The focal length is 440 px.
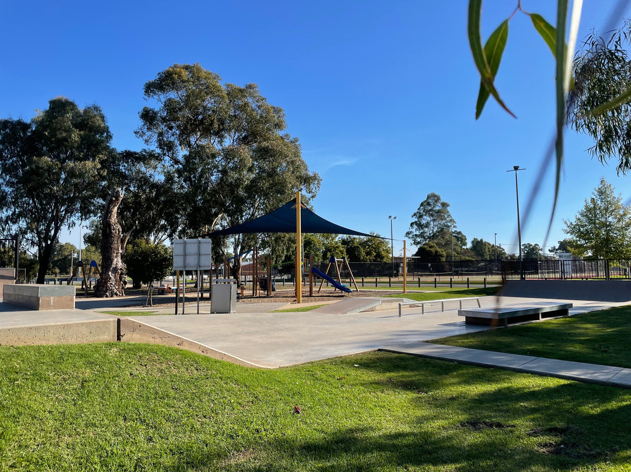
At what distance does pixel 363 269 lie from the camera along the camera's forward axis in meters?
48.3

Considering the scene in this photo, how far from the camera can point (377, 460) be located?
3.68m

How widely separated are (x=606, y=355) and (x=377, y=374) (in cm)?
448

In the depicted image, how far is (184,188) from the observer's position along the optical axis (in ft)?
100

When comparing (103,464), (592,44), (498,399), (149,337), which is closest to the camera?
(592,44)

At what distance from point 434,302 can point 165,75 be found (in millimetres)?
26366

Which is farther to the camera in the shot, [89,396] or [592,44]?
[89,396]

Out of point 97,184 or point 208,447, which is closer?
point 208,447

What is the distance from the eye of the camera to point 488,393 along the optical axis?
557cm

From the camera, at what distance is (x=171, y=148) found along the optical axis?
32.3m

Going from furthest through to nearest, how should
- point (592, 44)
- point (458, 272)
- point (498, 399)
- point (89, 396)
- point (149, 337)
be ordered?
1. point (458, 272)
2. point (149, 337)
3. point (498, 399)
4. point (89, 396)
5. point (592, 44)

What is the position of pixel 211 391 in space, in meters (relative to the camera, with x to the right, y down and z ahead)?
(-1.18, 1.76, 4.93)

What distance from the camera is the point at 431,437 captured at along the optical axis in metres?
4.18

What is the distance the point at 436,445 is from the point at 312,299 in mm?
17515

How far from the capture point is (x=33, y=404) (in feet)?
12.9

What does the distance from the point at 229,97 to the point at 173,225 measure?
10492mm

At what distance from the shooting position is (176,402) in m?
4.54

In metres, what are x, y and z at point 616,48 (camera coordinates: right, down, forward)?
(1.03, -0.64, 1.50)

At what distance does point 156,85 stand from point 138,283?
47.2ft

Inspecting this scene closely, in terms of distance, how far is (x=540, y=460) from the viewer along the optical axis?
3686 millimetres

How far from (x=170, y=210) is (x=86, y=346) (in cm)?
2668

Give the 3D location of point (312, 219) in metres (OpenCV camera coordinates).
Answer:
(-0.13, -0.81, 22.03)

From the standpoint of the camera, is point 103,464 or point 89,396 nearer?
point 103,464
